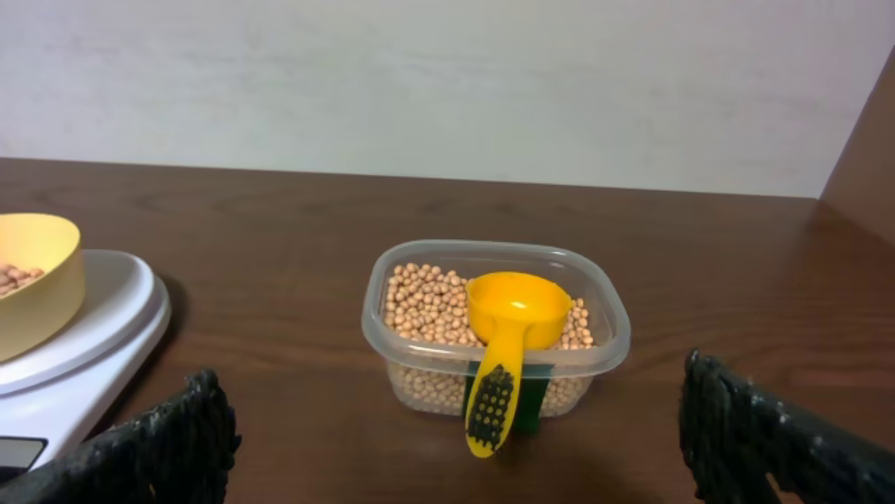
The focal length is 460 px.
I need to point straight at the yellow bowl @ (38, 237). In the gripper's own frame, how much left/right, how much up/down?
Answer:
27.8 centimeters left; 4.9 centimeters down
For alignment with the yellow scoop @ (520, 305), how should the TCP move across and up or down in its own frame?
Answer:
5.0 centimeters right; 8.8 centimeters down
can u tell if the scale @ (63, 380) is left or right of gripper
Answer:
Left
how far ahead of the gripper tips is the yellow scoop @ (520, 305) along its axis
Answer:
Roughly 18.7 centimeters
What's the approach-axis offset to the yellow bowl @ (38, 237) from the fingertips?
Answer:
Roughly 20.9 centimeters
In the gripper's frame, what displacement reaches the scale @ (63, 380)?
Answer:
22.8 centimeters left; 11.1 centimeters down; 13.8 centimeters forward
